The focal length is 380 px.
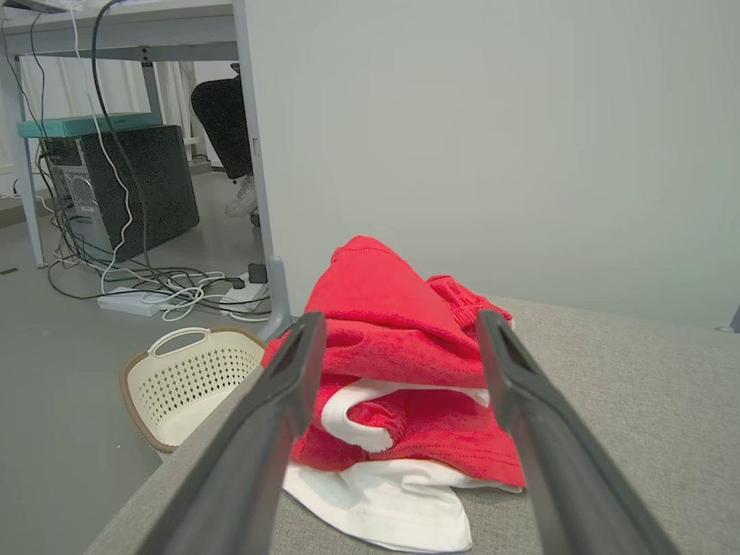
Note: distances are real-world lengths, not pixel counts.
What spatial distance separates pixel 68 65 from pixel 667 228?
9.492ft

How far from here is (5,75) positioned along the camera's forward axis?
1.239 metres

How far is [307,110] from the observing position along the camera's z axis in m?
0.776

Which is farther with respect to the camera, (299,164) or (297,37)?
(299,164)

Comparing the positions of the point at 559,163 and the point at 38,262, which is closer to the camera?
the point at 559,163

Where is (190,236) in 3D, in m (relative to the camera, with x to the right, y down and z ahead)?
(-0.840, -0.193, 1.894)

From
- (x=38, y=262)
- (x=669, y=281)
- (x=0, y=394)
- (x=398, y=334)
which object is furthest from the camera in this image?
(x=38, y=262)

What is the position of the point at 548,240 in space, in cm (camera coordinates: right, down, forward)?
(34.0, -7.0, 69.4)

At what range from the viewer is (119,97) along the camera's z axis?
2.131 m

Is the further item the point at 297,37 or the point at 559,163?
the point at 297,37

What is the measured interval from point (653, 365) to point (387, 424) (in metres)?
0.281

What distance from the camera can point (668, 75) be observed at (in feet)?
1.746

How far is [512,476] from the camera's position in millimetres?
214

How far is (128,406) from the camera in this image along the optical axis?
63.7cm

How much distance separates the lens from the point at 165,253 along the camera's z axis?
1705 mm

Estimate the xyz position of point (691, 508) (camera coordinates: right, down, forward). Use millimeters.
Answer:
(195, 141, 199)

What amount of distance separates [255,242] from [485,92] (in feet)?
4.525

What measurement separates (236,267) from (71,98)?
176.4 centimetres

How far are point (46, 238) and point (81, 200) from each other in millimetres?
382

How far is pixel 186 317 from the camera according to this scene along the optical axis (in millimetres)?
1195

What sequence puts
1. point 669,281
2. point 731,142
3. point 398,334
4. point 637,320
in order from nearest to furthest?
point 398,334 → point 637,320 → point 731,142 → point 669,281

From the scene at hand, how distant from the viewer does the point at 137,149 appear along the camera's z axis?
1567mm

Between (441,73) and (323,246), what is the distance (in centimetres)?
43.1
